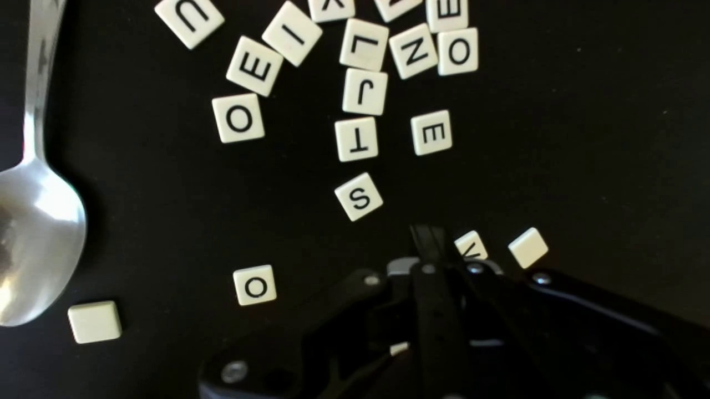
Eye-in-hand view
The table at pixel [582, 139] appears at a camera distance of 8.8 inches.
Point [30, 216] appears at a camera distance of 6.4 inches.
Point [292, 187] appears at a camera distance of 7.7 inches.
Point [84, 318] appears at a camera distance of 7.5 inches.
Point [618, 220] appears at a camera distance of 9.8 inches.
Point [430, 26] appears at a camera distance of 7.2 inches.
